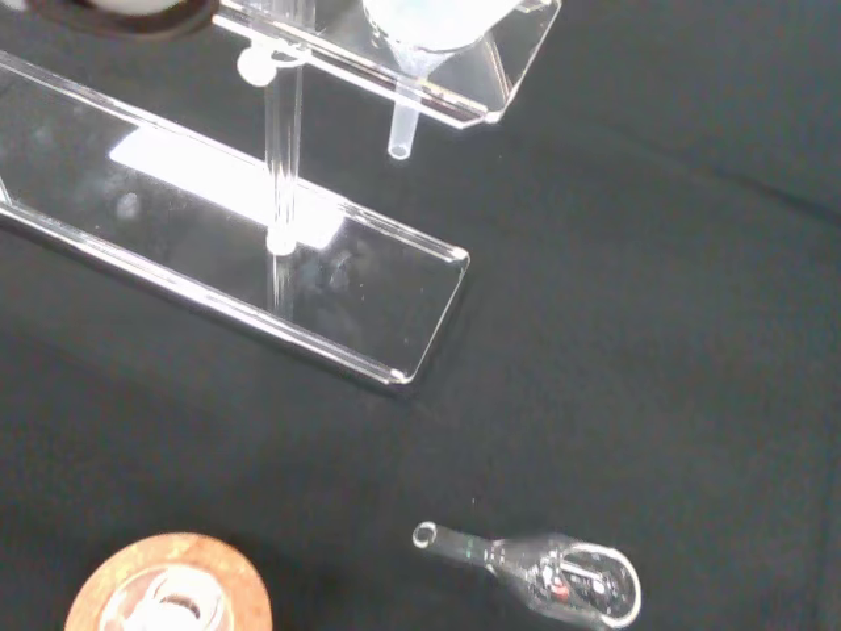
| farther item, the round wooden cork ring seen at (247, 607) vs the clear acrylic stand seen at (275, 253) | The clear acrylic stand |
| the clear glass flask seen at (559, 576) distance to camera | 14.6in |
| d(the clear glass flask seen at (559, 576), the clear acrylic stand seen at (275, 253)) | 8.9in |
